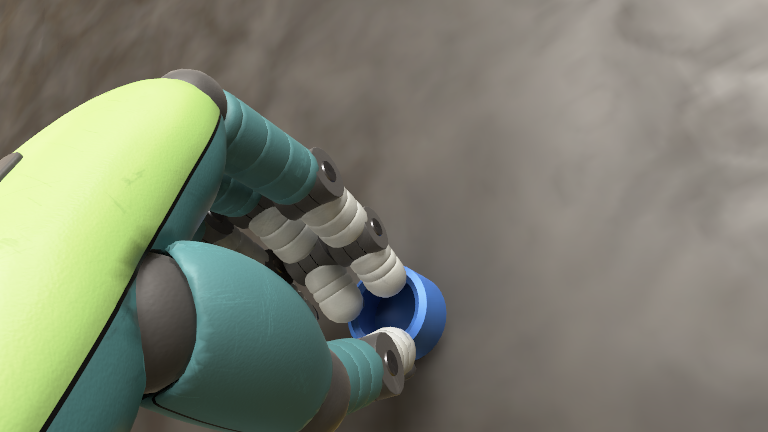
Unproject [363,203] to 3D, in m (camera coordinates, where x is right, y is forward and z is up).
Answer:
(-0.008, 0.244, 0.005)

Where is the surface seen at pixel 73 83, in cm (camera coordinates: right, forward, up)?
(-19.8, 40.3, 8.4)

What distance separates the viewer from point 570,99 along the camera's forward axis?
0.212 meters

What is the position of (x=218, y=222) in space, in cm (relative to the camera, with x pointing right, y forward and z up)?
(-5.0, 19.0, -0.2)

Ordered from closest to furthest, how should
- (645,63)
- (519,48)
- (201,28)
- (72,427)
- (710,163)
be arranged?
(72,427) < (710,163) < (645,63) < (519,48) < (201,28)

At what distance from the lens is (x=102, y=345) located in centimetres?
8.1

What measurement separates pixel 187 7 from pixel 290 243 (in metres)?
0.227

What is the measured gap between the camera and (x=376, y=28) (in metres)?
0.273

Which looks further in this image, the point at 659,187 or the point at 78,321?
the point at 659,187

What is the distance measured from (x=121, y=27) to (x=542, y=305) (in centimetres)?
32.7

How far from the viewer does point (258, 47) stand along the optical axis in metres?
0.313

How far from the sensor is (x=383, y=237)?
0.193 metres

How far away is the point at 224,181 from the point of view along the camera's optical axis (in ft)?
0.555

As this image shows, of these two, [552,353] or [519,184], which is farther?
[519,184]

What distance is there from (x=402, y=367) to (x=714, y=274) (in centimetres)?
8.8

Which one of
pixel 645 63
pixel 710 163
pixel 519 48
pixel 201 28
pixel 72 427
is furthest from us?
pixel 201 28

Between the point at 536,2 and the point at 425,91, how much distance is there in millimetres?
52

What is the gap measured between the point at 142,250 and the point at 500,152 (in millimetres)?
148

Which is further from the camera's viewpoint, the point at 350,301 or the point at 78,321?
the point at 350,301

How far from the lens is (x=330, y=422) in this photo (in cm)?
12.9

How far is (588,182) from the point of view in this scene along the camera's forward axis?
0.651 ft

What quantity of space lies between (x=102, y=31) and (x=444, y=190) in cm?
29.3

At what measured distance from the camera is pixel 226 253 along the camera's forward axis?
10.6cm
